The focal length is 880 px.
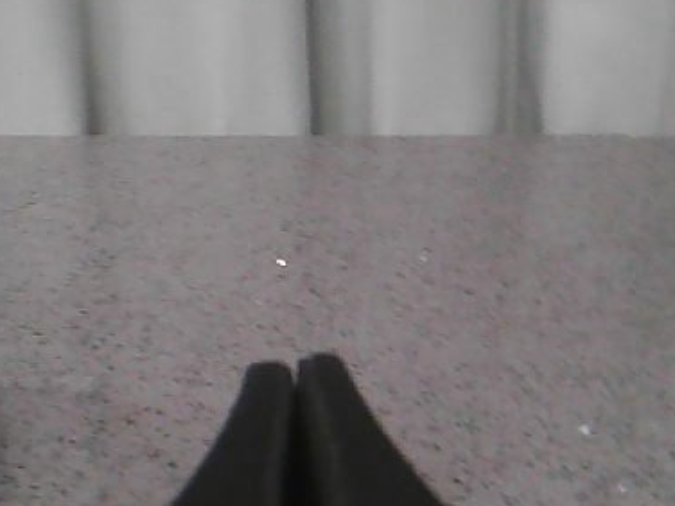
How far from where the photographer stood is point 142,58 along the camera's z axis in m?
0.635

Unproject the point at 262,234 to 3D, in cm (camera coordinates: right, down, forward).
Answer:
(-4.1, -1.0, 48.6)

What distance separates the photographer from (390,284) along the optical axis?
0.432 m

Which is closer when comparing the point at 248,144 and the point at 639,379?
the point at 639,379

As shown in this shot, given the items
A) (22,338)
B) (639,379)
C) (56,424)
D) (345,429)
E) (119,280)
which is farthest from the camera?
(119,280)

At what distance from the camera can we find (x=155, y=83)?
0.641 m

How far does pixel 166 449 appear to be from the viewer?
1.049 feet

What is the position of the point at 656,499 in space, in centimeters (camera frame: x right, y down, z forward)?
(10.3, 7.9, 30.0)

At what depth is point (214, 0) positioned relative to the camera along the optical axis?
60.2 cm

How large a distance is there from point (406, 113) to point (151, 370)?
33.8 centimetres

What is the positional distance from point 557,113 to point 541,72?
0.107 feet

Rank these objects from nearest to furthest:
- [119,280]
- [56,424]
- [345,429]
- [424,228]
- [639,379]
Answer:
[345,429]
[56,424]
[639,379]
[119,280]
[424,228]

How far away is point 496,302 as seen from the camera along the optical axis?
418 mm

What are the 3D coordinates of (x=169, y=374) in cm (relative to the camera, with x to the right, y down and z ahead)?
(-6.9, 5.0, 36.4)

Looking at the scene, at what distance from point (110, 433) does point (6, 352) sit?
0.263ft

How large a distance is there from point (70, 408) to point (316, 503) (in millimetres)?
278

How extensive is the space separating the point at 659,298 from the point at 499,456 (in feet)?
0.484

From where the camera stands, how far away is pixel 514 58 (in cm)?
64.2

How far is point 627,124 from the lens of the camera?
64.6cm

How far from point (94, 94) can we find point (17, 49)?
0.063 metres

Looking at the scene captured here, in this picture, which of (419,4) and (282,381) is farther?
(419,4)

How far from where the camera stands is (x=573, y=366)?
370 millimetres

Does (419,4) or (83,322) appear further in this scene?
(419,4)
